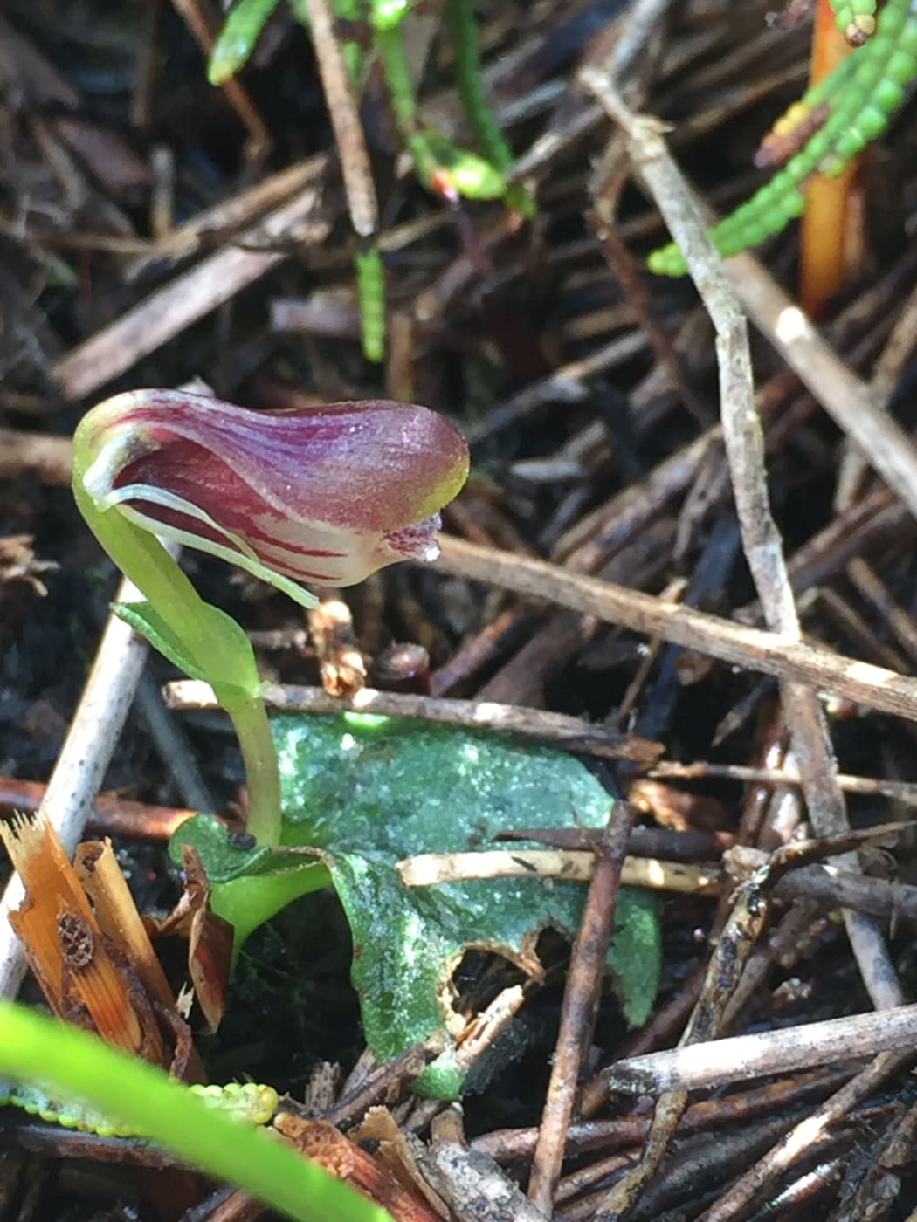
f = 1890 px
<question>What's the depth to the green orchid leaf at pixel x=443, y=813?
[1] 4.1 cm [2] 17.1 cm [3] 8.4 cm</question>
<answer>[3]</answer>
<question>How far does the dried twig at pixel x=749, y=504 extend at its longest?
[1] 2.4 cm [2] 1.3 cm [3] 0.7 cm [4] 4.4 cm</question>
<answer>[4]</answer>
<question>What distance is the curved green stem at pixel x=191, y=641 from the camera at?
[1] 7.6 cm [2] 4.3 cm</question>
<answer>[1]</answer>
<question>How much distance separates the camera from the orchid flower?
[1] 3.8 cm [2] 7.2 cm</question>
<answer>[2]</answer>
